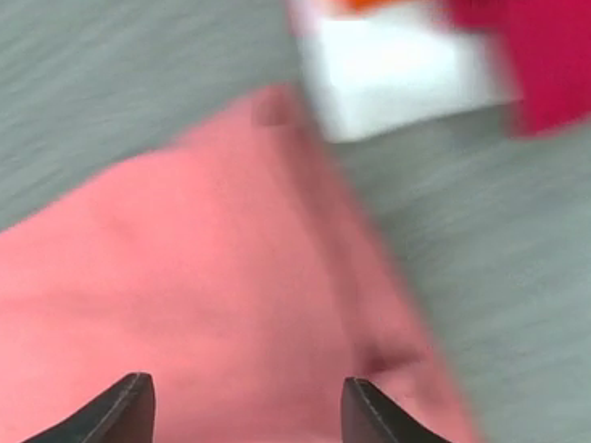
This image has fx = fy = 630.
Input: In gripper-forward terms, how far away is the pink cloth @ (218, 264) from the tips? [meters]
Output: 0.080 m
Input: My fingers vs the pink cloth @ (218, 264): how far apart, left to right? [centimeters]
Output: 1.1 cm left
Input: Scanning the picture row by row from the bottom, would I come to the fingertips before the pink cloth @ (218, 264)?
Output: yes
